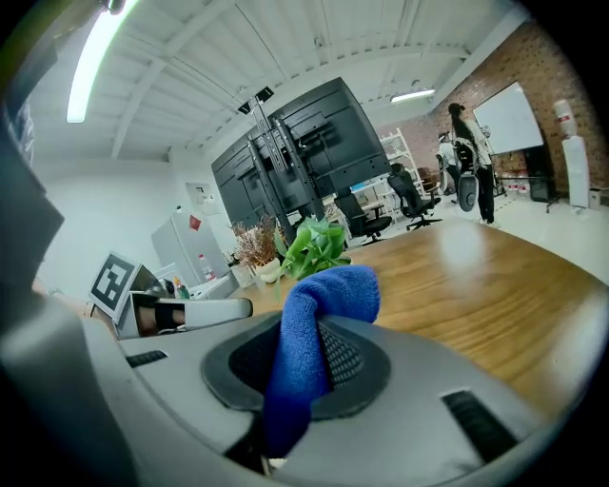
The scene depth at the blue cloth near (323, 298) is 9.7 cm.
The distance from the camera to the spot at (311, 292) is 9.7 cm.
The distance from the camera to the spot at (195, 180) is 190.1 cm.
The scene depth at the spot at (238, 132) is 195.8 cm.
Seen from the camera, the spot at (388, 340) lies at a depth of 5.9 cm.
From the lens, the spot at (357, 226) is about 195.6 cm away.
